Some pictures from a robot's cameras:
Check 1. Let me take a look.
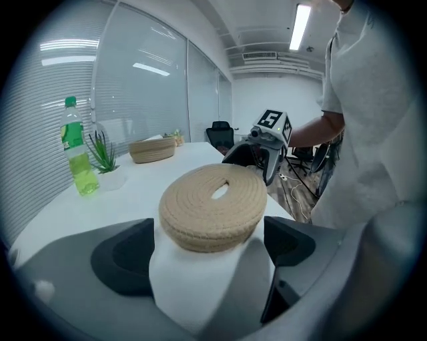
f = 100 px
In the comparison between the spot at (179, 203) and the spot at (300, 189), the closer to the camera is the spot at (179, 203).
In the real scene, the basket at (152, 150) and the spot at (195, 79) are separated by 1.52m, point to point.
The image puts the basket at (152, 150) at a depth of 0.35m.
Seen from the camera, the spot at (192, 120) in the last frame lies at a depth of 1.36m.
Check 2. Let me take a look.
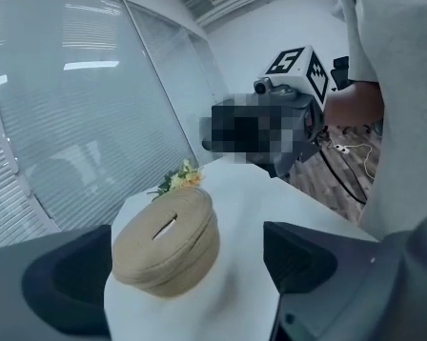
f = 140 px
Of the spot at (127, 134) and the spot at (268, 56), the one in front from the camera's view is the spot at (127, 134).
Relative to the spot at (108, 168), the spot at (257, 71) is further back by 1.86m.
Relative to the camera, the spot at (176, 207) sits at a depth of 0.27m.
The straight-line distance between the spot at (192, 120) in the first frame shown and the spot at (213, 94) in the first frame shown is 0.92m.
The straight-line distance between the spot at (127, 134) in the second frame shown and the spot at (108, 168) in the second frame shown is 0.23m.
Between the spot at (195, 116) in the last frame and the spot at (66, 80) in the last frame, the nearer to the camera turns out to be the spot at (66, 80) in the last frame.
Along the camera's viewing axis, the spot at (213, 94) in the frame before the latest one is 1.73m out.
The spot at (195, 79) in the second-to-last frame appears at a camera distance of 1.17m.
